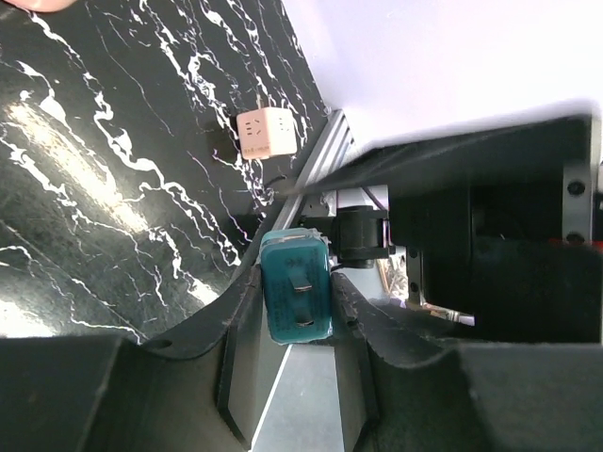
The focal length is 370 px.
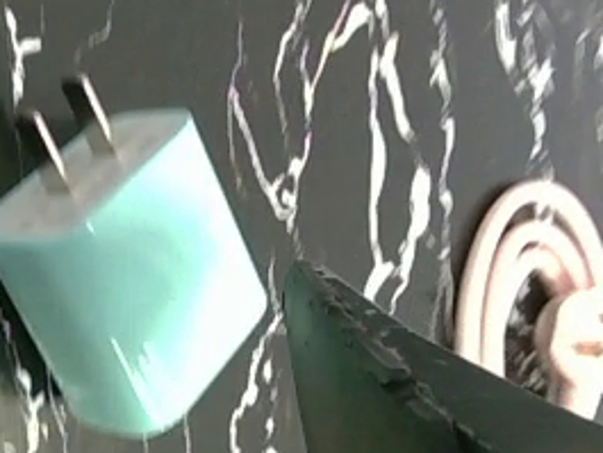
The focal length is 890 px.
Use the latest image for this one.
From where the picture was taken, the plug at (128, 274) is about 5.7 inches away.
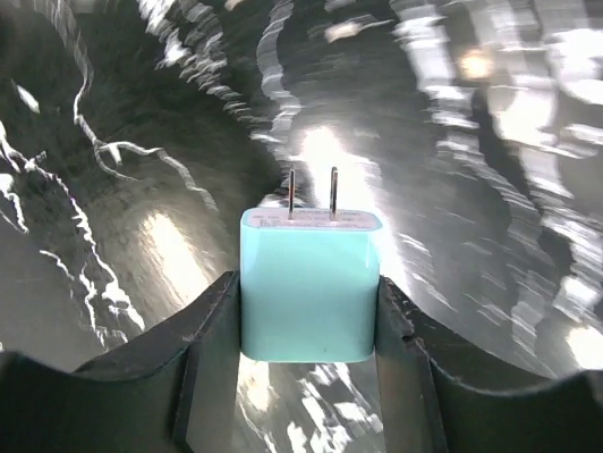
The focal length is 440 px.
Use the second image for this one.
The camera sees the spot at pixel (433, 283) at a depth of 11.7 inches.
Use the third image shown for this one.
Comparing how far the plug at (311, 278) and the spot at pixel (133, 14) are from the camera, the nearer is the plug at (311, 278).
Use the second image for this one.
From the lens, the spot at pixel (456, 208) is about 12.2 inches away.
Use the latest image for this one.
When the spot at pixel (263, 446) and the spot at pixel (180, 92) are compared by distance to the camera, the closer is the spot at pixel (180, 92).
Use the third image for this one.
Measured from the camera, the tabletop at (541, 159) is 8.8 inches away.
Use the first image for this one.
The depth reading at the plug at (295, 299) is 5.5 inches.
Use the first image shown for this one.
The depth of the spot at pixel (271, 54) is 21.5 inches.
